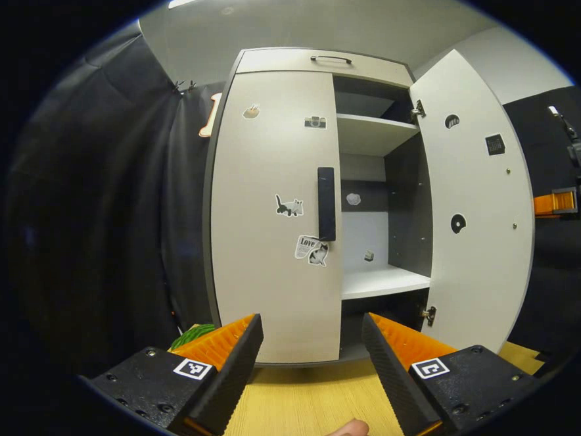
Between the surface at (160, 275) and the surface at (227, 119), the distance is 0.78 metres.
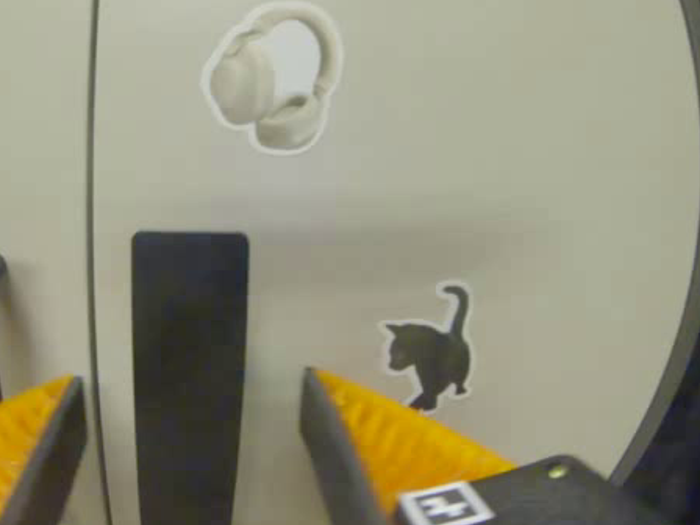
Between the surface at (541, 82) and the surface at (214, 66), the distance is 0.13 metres.
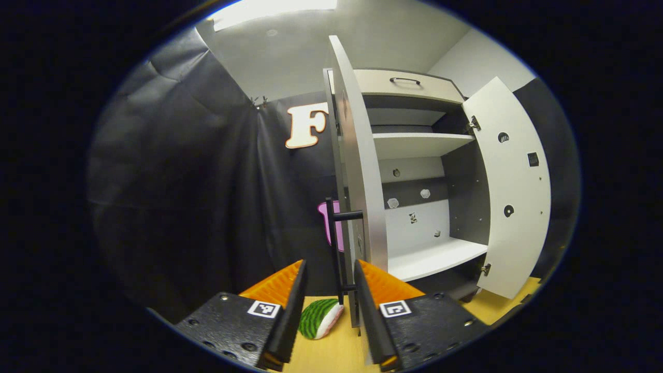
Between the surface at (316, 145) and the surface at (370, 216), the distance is 0.77 metres.
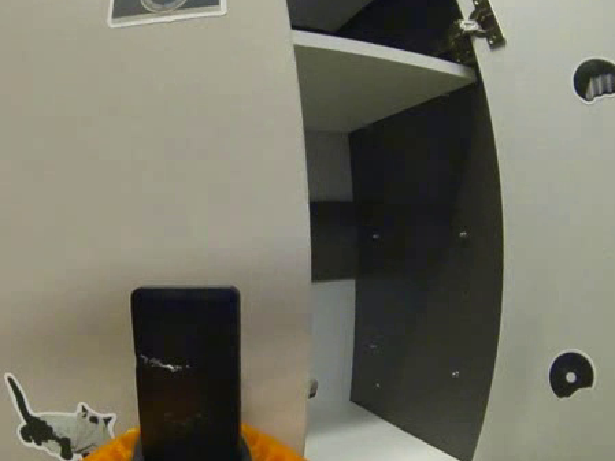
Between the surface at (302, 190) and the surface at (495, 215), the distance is 0.29 metres.
